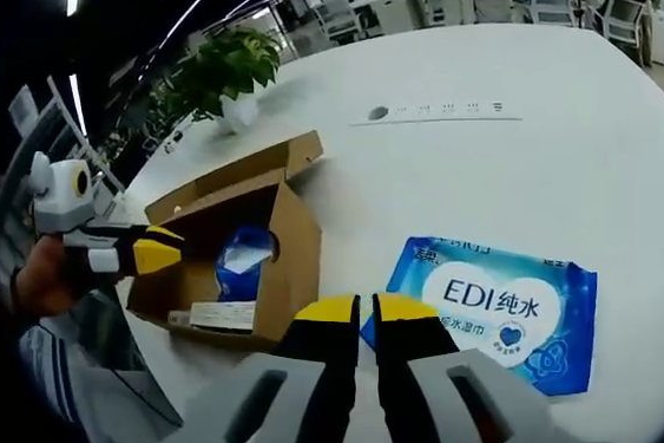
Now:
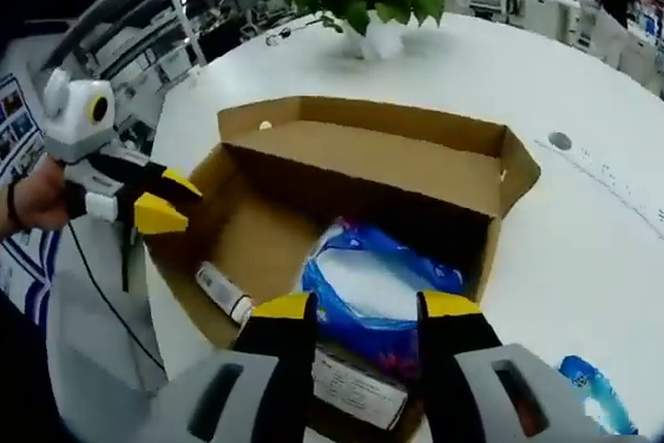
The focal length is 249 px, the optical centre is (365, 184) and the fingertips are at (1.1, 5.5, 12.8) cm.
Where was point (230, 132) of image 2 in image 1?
[157, 221]
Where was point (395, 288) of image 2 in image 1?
[255, 251]
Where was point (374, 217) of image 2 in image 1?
[242, 224]
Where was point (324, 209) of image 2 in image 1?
[220, 238]
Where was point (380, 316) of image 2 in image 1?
[249, 268]
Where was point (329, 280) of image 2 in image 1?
[226, 266]
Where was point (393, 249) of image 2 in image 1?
[249, 232]
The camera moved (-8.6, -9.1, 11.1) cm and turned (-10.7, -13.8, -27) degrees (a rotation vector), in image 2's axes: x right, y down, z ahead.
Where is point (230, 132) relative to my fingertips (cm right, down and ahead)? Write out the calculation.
Match in image 1: (157, 221)
Lens distortion: too large to triangulate
Depth by eye ≈ 26.5 cm
Right of the camera ≈ -16.4 cm
Down from the camera ≈ -6.2 cm
From the fingertips = (right, down, depth) - fingertips = (-16.4, -6.2, 26.5) - (1.1, 5.5, 12.8) = (-17.5, -11.7, 13.7) cm
Would closing now pinch that exact spot? no
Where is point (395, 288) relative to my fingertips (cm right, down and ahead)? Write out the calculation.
Match in image 1: (255, 251)
Lens distortion: small
Corrected for the turn = (255, 251) rotated by (10.7, 13.8, 27) degrees = (314, 163)
Disparity in y = 163 - 288 = -125 px
Pixels from centre = 163 - 184 = -21 px
Depth = (focal length × move down - pixels from centre × move ahead) / disparity = (249 × (-9.1) - (-21) × 11.1) / (-125) = (-2265.9 - (-233.1)) / (-125) = -2032.8 / (-125) = 16.3 cm
Right of the camera ≈ 2.1 cm
Down from the camera ≈ 7.3 cm
From the fingertips = (right, down, depth) - fingertips = (2.1, 7.3, 16.3) - (1.1, 5.5, 12.8) = (1.0, 1.8, 3.5) cm
Would closing now pinch that exact spot? no
